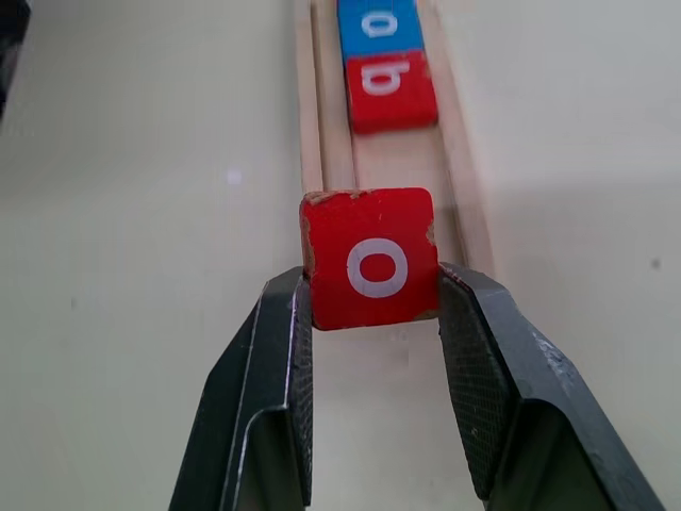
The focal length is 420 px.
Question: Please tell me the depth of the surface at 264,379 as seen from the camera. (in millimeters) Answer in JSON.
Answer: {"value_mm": 63}

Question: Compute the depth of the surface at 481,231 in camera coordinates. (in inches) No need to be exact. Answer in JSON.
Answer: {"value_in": 5}

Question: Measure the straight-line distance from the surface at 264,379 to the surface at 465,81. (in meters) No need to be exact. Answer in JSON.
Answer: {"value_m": 0.15}

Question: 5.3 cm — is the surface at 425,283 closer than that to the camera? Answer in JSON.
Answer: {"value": false}

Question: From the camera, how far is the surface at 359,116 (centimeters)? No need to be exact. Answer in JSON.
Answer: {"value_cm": 15}

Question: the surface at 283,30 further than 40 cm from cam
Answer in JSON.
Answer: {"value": false}

